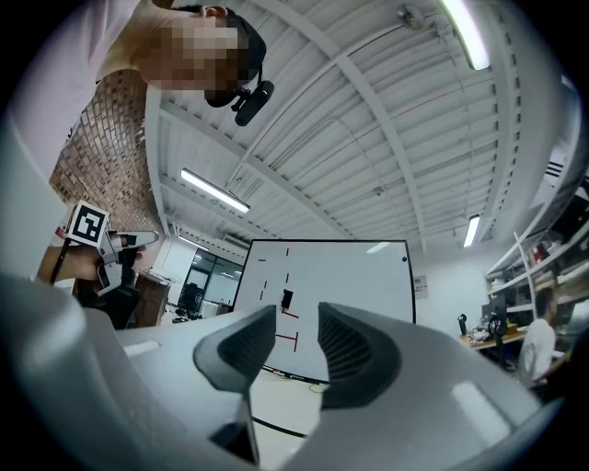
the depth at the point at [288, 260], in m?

0.998m

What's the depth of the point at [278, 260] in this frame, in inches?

40.3in

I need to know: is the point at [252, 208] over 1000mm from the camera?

yes

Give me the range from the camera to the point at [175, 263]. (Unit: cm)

494.0cm

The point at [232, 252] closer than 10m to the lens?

yes

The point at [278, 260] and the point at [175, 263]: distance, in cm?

654.4cm

